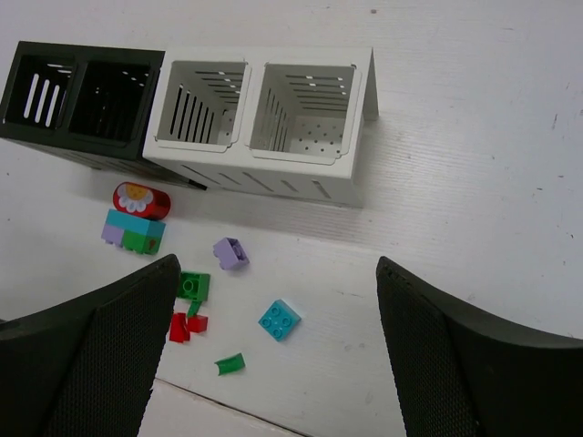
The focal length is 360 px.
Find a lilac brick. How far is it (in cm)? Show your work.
Pixel: (230, 252)
Edges: (222, 240), (237, 268)
Size in pixels = sqrt((237 - 222)^2 + (268 - 240)^2) = 32 px
Real size: about 3.5 cm
Distance from the camera = focal length * real size / size in pixels = 360 * 3.5 / 32 = 39.4 cm
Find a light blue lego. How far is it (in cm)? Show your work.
Pixel: (280, 319)
Edges: (268, 332), (290, 308)
Size in pixels = sqrt((290 - 268)^2 + (332 - 308)^2) = 33 px
Real size: about 3.4 cm
Distance from the camera = focal length * real size / size in pixels = 360 * 3.4 / 33 = 37.1 cm
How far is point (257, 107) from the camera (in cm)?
29.3
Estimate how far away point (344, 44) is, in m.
0.42
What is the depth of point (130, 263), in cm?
46.2
